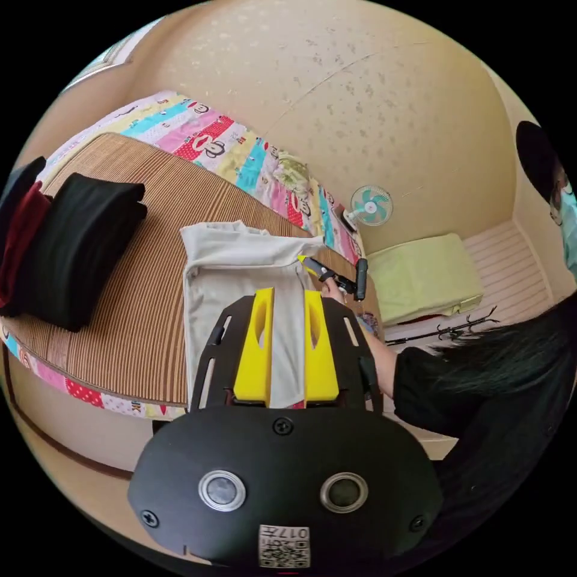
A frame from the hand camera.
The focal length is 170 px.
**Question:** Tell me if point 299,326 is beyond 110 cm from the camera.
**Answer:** no

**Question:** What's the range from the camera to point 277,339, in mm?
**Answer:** 552

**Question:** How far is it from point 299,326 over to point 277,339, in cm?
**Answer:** 11.3

